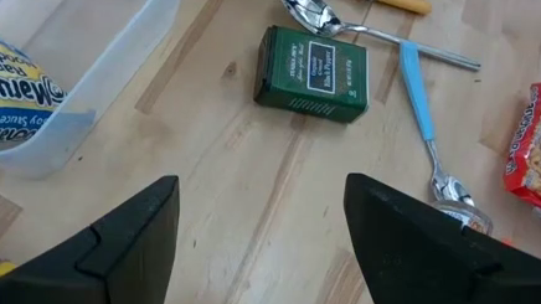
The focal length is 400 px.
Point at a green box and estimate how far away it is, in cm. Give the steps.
Location: (313, 75)
Edge pixels: (259, 63), (368, 87)
Span in pixels = sqrt((368 - 259)^2 + (87 - 63)^2) = 112 px
Real span ≈ 8.5 cm
Distance from the camera = focal length * real span / span in pixels = 400 * 8.5 / 112 = 30.4 cm
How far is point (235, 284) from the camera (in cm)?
26.2
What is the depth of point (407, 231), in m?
0.076
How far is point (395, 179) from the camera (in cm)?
31.5
